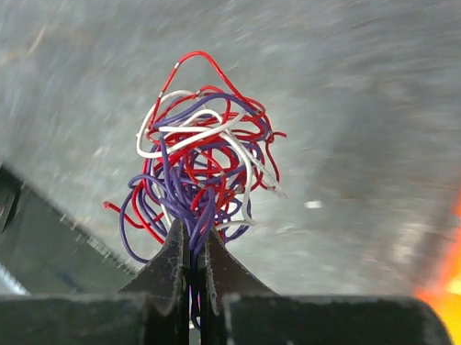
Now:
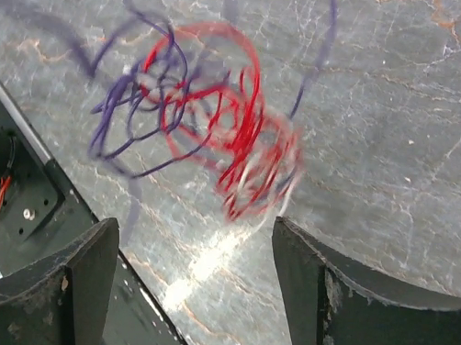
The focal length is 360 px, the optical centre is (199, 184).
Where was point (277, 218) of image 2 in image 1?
moved
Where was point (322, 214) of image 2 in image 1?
hidden
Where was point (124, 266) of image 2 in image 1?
[72, 229]
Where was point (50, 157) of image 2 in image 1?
[1, 165]
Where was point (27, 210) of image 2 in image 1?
out of view
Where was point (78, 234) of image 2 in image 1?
[36, 216]
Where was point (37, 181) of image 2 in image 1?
out of view
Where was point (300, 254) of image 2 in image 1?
on the gripper
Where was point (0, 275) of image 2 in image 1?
out of view
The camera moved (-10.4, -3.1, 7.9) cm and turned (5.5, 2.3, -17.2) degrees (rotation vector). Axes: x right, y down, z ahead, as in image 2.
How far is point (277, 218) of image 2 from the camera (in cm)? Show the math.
Same point in image 1: it moved, so can't triangulate
Depth: about 15.4 cm
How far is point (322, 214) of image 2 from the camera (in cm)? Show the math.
Same point in image 1: hidden, so can't triangulate
Depth: about 25.4 cm
